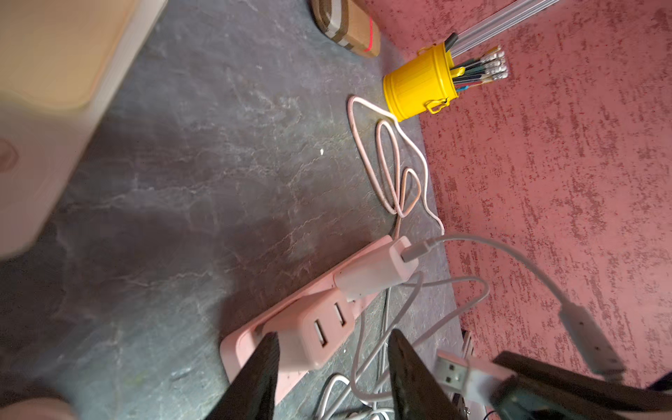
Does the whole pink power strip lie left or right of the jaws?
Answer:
left
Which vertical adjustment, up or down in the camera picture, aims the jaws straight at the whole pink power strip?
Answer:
down
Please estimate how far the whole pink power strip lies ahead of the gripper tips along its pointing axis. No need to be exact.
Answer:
about 3 cm
